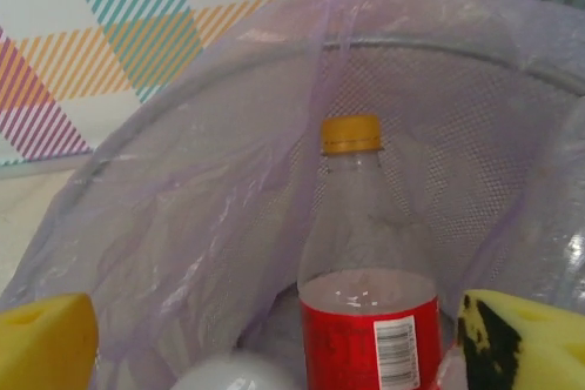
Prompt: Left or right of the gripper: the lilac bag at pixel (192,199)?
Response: Left, I think.

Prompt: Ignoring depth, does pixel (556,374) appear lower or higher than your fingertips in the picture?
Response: Pixel (556,374) is lower in the picture.

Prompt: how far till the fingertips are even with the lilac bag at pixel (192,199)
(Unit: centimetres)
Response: I'd say 8.6cm.

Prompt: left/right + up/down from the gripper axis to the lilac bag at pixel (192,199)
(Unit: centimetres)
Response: The gripper should go 3.2cm left and 2.8cm down.

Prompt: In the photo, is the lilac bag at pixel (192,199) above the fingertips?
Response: Yes.

